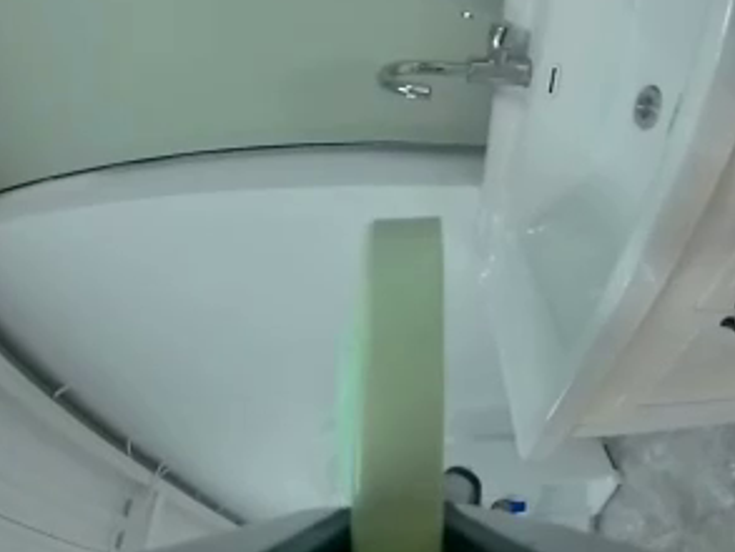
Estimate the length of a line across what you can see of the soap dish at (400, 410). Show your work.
Real size ≈ 2.3 cm
Edge pixels: (352, 450), (442, 450)
Apparent size = 442 − 352 = 90 px
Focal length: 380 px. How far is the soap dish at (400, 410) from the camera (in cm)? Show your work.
Depth = focal length × real size ÷ apparent size = 380 × 2.3 ÷ 90 = 9.7 cm
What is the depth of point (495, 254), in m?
0.87
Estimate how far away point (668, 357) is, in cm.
45.5
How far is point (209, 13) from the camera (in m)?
0.63
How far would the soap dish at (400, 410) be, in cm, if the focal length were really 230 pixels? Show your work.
Depth = focal length × real size ÷ apparent size = 230 × 2.3 ÷ 90 = 5.9 cm
